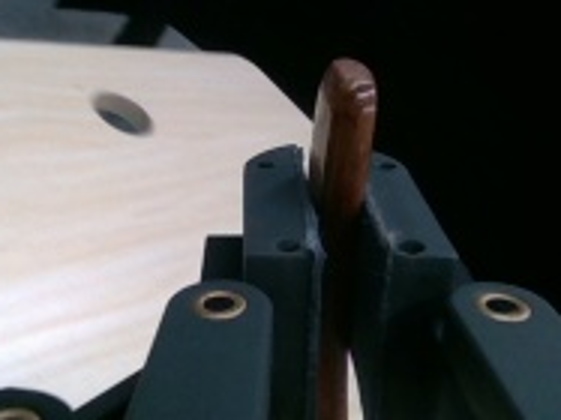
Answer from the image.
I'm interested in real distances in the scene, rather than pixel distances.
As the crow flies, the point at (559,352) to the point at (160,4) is 68.6 in.
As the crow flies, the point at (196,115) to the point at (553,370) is 20.1 in.
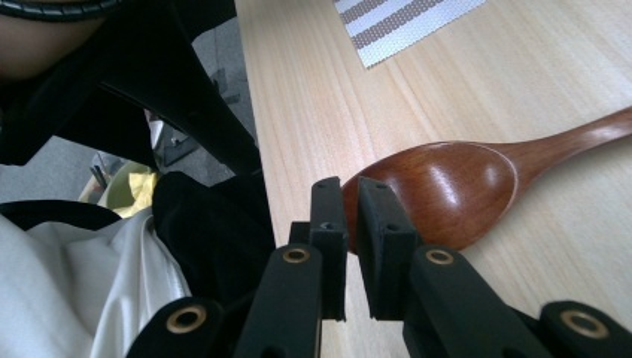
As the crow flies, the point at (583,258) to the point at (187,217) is 10.2 in.
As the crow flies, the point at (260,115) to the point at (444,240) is 5.1 in.
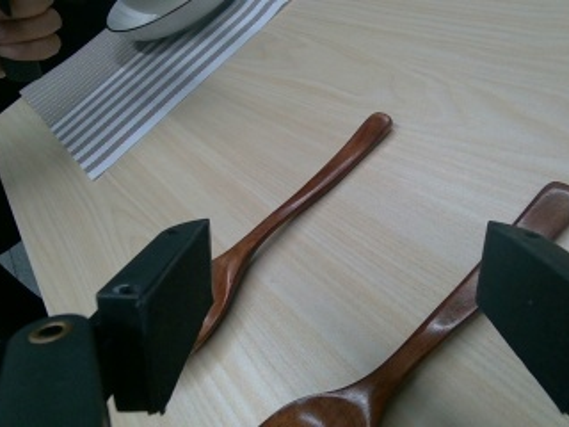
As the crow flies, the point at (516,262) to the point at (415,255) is 3.3 in.
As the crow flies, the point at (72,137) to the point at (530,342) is 16.1 in.
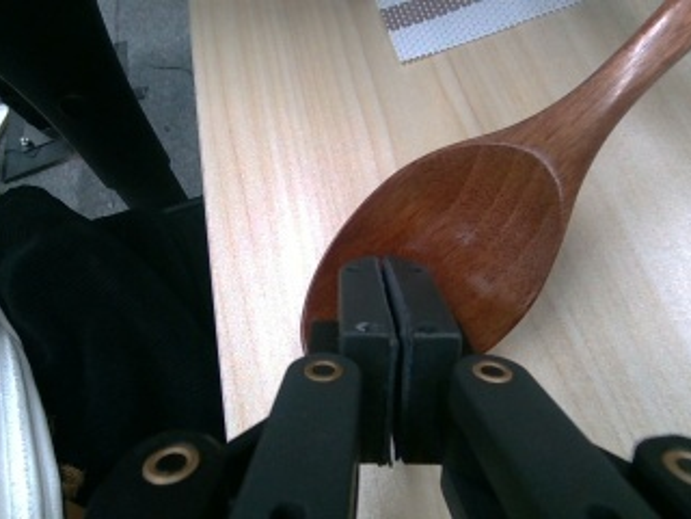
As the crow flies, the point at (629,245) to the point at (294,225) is 3.3 in.
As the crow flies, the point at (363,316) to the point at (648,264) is 3.0 in.
